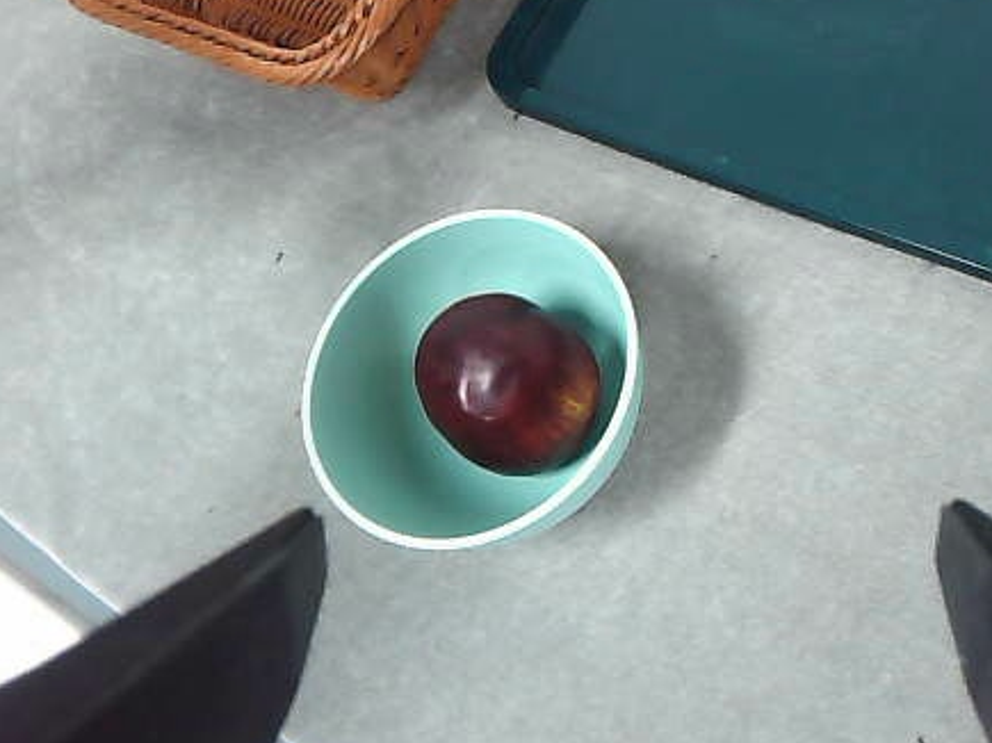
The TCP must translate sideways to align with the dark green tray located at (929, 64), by 11.5 cm to the right.
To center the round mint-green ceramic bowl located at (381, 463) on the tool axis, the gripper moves 8.7 cm to the left and 11.2 cm down.
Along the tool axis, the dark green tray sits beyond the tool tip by 29.9 cm.
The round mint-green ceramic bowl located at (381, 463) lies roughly 25.0 cm from the fingertips.
